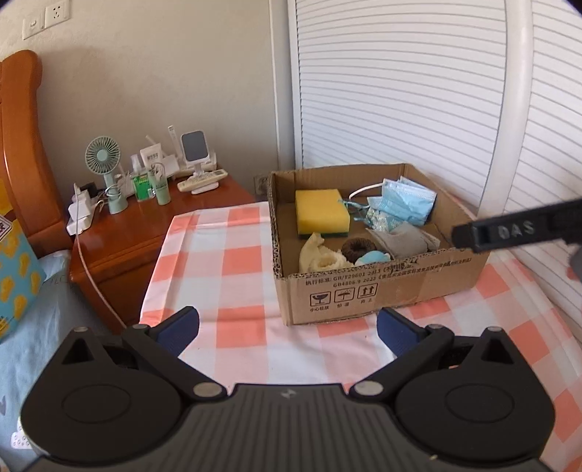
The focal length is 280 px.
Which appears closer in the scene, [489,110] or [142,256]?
[489,110]

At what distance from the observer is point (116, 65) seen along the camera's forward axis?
58.1cm

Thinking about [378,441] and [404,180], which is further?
[404,180]

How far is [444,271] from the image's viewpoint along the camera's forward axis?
0.26m

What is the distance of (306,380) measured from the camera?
23.2 centimetres

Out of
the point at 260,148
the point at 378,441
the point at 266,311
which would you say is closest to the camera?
the point at 378,441

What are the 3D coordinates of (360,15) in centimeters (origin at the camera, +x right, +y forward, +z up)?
(17.7, 51.1, 56.2)

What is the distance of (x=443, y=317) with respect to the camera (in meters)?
0.27

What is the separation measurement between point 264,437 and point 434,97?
0.62m

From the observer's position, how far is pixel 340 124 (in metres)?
0.77

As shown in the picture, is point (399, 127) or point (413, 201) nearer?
point (413, 201)

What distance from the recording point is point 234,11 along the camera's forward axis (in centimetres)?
66.7

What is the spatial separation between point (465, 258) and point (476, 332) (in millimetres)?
89

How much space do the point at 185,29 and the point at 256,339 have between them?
35.17 inches

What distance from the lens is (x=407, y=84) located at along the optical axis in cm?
51.1

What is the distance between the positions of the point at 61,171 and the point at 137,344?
0.92 meters

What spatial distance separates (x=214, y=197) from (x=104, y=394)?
63.3 cm

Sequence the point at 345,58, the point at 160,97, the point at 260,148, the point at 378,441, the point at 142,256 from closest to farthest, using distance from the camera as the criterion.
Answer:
the point at 378,441, the point at 142,256, the point at 345,58, the point at 160,97, the point at 260,148

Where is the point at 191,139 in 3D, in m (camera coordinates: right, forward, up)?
(-0.254, 0.643, 0.251)

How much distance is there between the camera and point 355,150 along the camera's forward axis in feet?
2.48

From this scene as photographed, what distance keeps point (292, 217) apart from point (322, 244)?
0.09 m

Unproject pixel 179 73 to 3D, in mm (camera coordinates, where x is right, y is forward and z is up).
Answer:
(-351, 707, 519)

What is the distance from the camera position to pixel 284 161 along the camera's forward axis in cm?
107.0
